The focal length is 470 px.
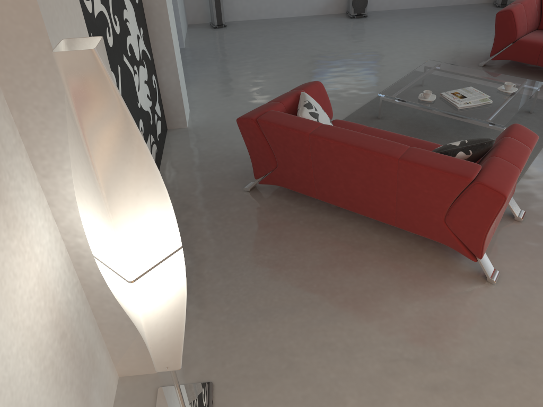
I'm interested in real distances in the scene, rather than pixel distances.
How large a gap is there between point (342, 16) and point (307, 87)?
182 inches

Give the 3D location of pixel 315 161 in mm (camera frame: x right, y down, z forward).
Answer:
(288, -274, 3096)

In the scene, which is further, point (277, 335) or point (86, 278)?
point (277, 335)

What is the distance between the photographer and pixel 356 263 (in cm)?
305

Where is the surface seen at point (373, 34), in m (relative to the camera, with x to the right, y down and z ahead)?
(1.48, -2.46, 6.83)

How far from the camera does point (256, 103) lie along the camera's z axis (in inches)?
201

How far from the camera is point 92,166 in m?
1.31

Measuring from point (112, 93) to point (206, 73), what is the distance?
4804 millimetres

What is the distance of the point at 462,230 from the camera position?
9.02 feet

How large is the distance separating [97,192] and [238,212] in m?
2.21

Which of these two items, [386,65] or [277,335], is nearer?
[277,335]

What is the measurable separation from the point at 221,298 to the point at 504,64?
4.76 metres

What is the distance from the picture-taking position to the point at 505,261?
3.00 metres

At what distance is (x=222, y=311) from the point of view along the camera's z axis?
2.78 metres

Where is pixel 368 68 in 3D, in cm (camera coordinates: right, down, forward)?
(119, -165, 576)

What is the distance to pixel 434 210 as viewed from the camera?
2.77 metres

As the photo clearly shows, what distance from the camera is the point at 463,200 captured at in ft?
8.52

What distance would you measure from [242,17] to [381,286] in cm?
609

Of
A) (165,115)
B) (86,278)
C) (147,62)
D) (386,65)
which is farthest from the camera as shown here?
(386,65)

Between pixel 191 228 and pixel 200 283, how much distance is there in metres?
0.58

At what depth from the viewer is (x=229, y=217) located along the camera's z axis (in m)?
3.50

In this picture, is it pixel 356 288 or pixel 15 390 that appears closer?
pixel 15 390

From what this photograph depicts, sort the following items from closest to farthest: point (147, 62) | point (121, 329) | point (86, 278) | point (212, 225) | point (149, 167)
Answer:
point (149, 167), point (86, 278), point (121, 329), point (212, 225), point (147, 62)
